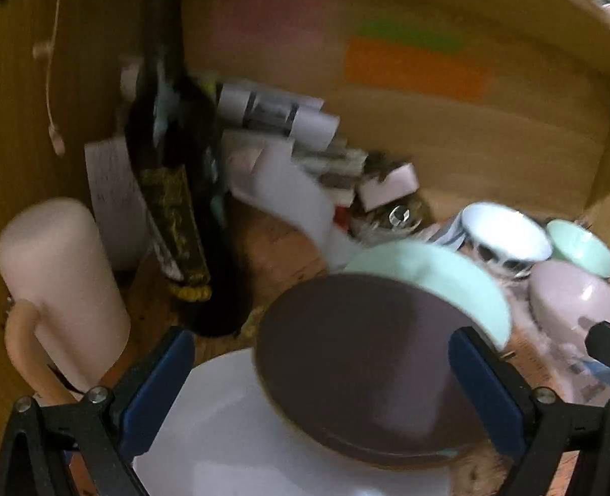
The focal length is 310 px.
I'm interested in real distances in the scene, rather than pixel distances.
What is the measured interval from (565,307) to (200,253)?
411mm

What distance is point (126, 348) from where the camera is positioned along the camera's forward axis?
0.20 metres

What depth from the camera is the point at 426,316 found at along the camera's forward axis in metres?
0.26

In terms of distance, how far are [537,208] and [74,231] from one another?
63.3 cm

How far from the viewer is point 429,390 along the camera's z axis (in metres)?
0.20

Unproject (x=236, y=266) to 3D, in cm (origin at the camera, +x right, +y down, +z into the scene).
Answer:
(-5.8, 1.6, 25.9)

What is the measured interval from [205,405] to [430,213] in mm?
408

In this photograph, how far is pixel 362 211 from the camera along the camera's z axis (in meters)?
0.37

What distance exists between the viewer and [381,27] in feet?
1.01

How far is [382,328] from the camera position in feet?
0.80

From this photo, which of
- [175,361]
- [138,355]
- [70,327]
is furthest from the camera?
[138,355]

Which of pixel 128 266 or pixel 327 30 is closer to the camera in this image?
pixel 128 266

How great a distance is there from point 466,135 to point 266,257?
0.33 metres

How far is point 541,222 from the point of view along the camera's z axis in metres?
0.46

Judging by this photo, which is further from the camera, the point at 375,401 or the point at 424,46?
the point at 424,46

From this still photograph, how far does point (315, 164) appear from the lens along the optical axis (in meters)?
0.29

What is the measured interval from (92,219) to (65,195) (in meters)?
0.07

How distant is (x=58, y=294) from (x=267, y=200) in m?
0.19

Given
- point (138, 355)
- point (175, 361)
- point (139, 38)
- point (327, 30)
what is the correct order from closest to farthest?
1. point (175, 361)
2. point (138, 355)
3. point (139, 38)
4. point (327, 30)

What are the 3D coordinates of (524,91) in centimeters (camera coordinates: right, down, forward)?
(32.5, -23.3, 33.1)

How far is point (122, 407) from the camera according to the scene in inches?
2.52

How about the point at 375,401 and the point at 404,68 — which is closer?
the point at 375,401

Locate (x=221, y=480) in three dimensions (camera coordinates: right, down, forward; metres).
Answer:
(-0.056, 0.150, 0.154)
